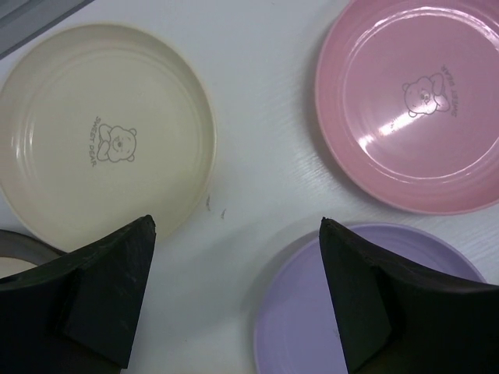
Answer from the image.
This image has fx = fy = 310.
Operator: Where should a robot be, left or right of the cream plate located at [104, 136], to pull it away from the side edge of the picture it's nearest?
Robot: right
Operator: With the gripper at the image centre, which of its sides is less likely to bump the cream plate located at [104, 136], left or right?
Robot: right
